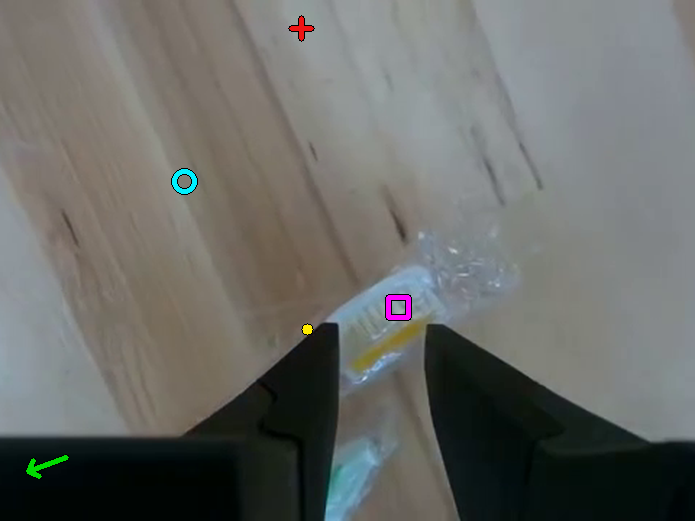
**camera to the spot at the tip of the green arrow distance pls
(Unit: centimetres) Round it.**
around 3 centimetres

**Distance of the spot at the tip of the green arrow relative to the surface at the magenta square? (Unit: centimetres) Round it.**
around 10 centimetres

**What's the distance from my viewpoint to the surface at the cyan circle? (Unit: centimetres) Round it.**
around 13 centimetres

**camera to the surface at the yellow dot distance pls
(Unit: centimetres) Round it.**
around 13 centimetres

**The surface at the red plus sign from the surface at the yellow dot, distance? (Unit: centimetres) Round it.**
around 8 centimetres

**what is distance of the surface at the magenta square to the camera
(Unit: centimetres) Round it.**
around 12 centimetres

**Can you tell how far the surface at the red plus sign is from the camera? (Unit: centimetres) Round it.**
around 12 centimetres

